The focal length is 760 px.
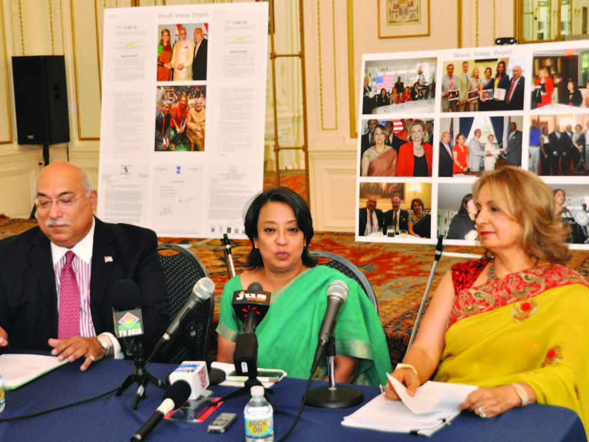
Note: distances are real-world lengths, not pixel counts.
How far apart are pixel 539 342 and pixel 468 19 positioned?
4.89 m

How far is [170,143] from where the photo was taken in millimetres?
3958

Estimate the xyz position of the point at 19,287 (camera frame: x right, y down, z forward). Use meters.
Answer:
(-0.94, 0.23, 2.63)

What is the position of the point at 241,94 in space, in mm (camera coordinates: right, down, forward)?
(-263, -629, 3798)

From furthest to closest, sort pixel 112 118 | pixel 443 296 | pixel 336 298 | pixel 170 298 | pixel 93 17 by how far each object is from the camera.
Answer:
pixel 93 17
pixel 112 118
pixel 170 298
pixel 443 296
pixel 336 298

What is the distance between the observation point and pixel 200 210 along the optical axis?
386 centimetres

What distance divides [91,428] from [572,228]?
7.21 feet

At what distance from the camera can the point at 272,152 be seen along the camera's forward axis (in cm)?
1121

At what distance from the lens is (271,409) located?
5.28 ft

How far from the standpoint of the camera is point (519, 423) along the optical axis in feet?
5.32

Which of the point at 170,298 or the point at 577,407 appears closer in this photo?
the point at 577,407

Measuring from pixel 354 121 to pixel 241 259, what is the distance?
179 centimetres

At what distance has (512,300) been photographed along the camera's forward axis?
2215 millimetres

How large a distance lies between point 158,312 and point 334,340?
109 centimetres

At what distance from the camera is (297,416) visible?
1.68 m

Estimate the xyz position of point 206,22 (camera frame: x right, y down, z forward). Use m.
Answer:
(-0.45, -1.01, 3.92)

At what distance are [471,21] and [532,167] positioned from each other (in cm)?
361

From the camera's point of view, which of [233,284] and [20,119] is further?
[20,119]

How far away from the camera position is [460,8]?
256 inches

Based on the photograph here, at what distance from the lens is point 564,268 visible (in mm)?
2217

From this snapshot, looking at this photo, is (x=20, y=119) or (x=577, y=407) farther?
(x=20, y=119)

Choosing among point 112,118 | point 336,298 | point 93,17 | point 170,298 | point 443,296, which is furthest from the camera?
point 93,17

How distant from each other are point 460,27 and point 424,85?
3.31 m
